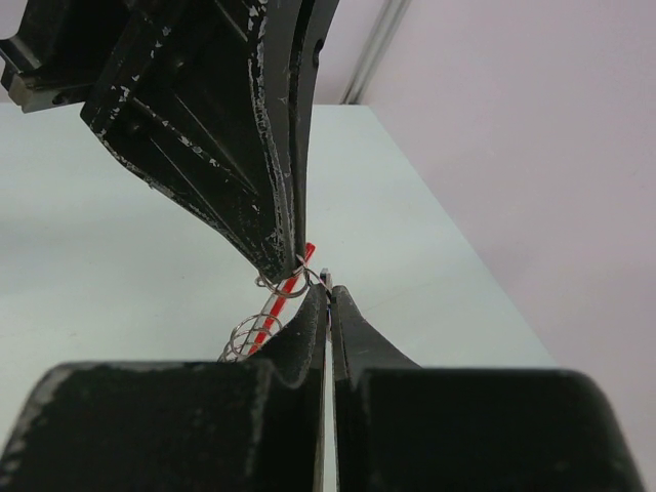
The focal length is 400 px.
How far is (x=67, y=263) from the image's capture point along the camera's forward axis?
43.3cm

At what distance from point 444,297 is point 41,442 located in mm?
616

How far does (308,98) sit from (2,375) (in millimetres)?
397

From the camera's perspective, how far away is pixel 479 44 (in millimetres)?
621

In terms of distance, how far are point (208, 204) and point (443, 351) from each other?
480 millimetres

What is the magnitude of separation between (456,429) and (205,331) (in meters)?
0.449

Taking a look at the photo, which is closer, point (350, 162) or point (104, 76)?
point (104, 76)

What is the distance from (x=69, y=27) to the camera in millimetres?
112

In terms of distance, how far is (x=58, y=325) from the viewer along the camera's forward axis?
395 mm

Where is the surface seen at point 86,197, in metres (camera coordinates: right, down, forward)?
(-0.303, -0.063, 0.489)

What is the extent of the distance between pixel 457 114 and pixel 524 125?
12.3 centimetres

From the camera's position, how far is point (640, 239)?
1.627 ft

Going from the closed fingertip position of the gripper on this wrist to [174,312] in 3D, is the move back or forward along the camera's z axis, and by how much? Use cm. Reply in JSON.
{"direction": "forward", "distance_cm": 29.7}

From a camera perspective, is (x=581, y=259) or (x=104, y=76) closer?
(x=104, y=76)

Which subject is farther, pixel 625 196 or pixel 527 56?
pixel 527 56

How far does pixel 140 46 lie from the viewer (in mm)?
110

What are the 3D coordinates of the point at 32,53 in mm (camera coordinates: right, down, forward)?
(-83, -54, 109)

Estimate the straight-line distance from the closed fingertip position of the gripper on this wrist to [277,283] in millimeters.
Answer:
22

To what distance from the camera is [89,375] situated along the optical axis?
0.034m

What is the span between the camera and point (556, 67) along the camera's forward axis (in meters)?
0.538

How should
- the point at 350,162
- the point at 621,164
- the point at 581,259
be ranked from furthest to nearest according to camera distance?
the point at 350,162
the point at 581,259
the point at 621,164

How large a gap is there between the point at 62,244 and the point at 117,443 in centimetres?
50.2

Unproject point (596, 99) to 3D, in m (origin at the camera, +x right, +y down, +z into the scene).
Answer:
(0.337, -0.190, 0.507)

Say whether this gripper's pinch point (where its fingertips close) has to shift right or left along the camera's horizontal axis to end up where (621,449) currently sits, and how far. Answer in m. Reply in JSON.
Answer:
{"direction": "right", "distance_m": 0.024}

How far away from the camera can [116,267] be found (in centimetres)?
45.1

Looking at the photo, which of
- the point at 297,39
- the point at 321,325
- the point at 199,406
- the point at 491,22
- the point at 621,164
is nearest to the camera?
the point at 199,406

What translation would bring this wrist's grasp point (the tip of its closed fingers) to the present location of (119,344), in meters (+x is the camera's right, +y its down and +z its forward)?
(-0.216, 0.081, 0.256)
